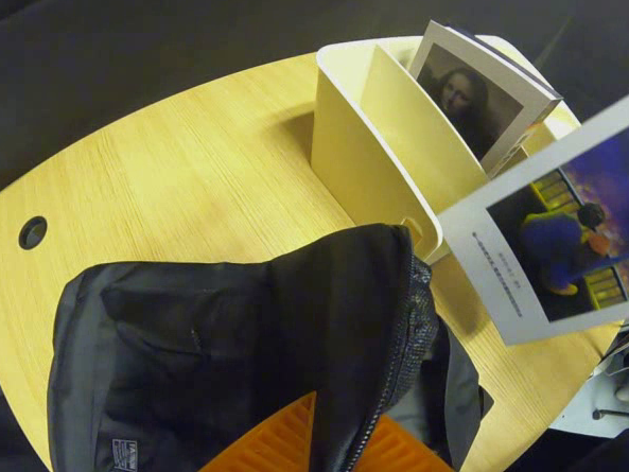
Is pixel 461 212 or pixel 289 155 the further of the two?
pixel 289 155

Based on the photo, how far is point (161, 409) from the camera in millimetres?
261

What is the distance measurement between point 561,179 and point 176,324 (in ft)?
1.197

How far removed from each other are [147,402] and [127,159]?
1.312 feet

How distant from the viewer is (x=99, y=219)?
1.366 ft

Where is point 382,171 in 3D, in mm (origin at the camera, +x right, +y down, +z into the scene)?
(63, -70, 308)

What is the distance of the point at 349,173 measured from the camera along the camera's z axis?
372 millimetres

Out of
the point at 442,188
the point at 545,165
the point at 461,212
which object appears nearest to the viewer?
the point at 545,165

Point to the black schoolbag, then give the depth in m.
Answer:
(160, 369), 0.282 m

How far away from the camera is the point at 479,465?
29.2 centimetres

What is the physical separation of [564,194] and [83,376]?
46.7cm

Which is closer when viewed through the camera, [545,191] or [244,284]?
[545,191]

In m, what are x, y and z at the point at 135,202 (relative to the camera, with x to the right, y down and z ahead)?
(-0.252, -0.060, 0.431)

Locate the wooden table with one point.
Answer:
(160, 167)

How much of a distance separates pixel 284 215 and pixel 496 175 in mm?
267

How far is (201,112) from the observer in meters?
0.516

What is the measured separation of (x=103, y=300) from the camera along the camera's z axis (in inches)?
11.71

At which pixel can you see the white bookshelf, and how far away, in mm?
(372,145), 298 mm

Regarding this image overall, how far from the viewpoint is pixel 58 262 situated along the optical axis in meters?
0.381

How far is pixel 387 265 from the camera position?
0.429ft
